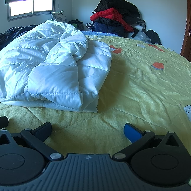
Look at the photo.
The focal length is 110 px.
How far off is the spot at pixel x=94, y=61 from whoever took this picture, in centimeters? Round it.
19cm
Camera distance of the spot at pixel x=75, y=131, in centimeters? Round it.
14cm
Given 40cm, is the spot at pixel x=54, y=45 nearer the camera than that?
Yes
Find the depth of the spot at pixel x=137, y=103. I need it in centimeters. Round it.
18cm
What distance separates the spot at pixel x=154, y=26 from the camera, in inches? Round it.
58in
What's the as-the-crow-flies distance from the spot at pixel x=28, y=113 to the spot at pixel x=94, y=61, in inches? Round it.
6in
